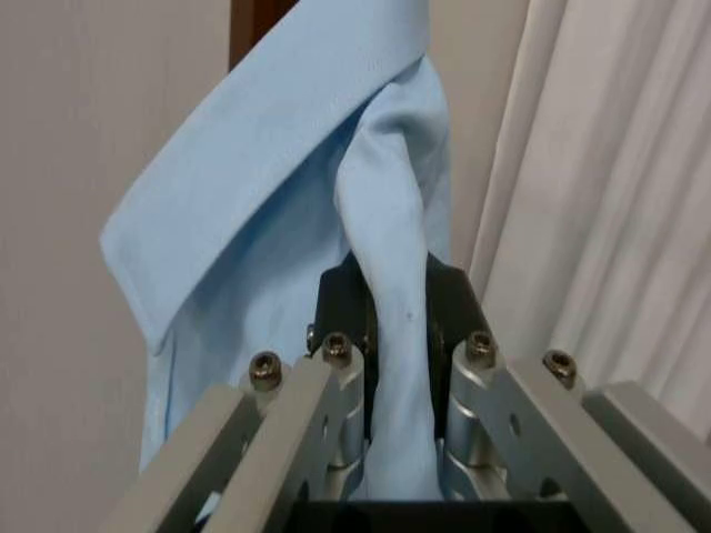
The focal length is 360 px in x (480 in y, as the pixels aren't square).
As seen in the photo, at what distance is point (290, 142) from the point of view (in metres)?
0.127

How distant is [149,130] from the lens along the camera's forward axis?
13.35 inches

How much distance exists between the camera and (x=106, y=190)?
12.91 inches

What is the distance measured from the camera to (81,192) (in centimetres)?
32.1

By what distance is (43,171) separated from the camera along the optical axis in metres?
0.307

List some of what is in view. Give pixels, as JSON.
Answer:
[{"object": "shirt", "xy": [388, 222]}]

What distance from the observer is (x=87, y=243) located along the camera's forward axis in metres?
0.330

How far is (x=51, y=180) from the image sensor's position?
1.018ft

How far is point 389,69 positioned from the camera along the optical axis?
0.124 metres

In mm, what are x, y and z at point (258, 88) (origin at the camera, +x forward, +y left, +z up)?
(126, 33, 48)

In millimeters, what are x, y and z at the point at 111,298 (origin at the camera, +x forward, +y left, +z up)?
(349, 234, -22)
